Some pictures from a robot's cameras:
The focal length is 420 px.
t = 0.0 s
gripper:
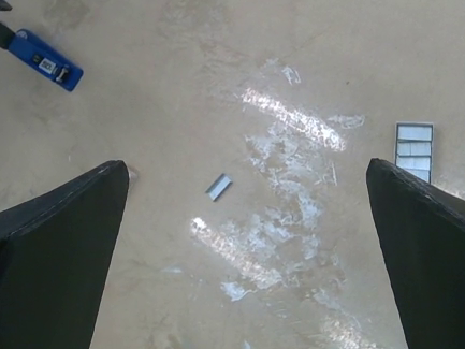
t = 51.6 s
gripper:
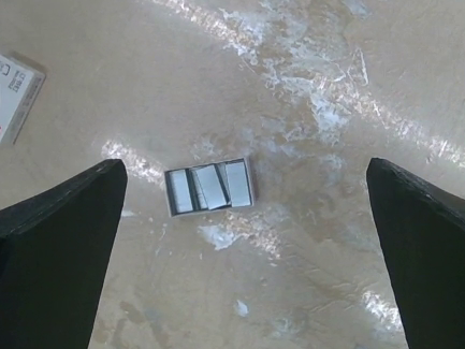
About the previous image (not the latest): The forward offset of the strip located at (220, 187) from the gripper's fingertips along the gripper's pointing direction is 13 centimeters.
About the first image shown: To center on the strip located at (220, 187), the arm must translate left.
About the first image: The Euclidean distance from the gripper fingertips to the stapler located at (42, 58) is 45 centimeters.
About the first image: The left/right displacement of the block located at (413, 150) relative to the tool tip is 14 centimeters to the right.
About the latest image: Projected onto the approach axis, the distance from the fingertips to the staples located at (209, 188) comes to 5 centimeters.
